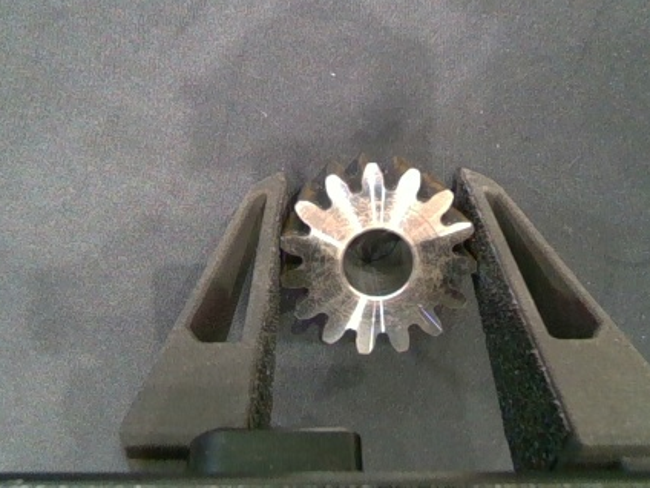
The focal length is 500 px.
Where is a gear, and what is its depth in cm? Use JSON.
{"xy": [380, 272], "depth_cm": 11.1}
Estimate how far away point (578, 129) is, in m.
0.12
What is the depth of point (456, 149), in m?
0.12
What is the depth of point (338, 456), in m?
0.06
